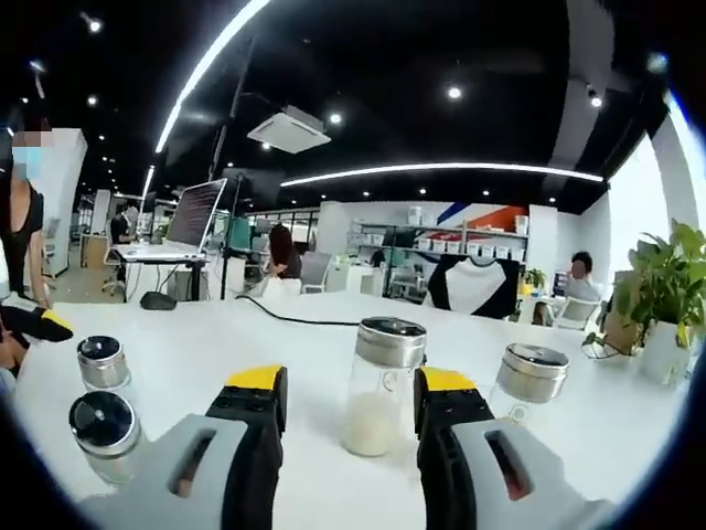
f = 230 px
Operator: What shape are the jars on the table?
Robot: The jars are cylindrical.
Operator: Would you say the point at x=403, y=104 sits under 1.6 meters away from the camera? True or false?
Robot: False
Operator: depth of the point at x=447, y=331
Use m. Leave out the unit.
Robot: 0.59
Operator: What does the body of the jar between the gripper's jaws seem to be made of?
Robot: Clear glass.
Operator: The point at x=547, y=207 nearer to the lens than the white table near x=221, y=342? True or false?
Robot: False
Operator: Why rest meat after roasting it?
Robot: Resting lets the juices settle, so the meat stays moist when it is cut.
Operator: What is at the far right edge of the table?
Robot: A leafy green potted plant.
